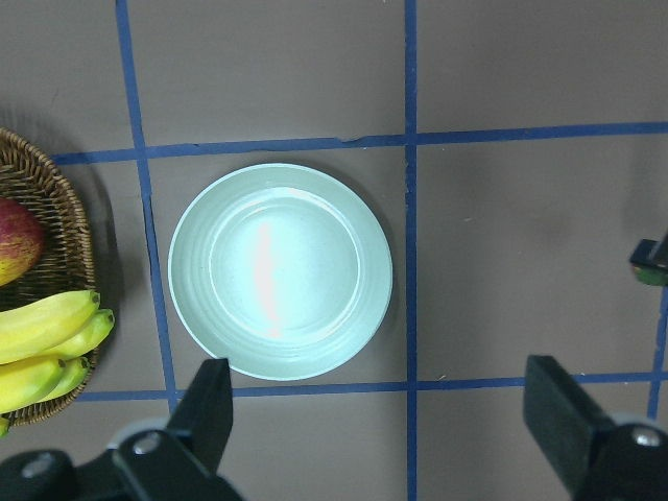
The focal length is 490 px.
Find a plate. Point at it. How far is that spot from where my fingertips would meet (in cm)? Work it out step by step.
Where the fingertips would meet: pixel (377, 367), depth ≈ 15.9 cm
Plate: pixel (279, 265), depth ≈ 44.6 cm
Ahead = object depth - fingertip depth = 44.6 - 15.9 = 28.7 cm
Right of the fingertips ≈ -6.9 cm
Down from the fingertips ≈ -2.3 cm
Total distance = √(ahead² + right² + down²) = √(28.7² + (-6.9)² + (-2.3)²) = 29.6 cm
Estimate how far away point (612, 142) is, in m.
0.42
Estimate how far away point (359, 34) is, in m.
0.41
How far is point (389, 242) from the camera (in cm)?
44.7
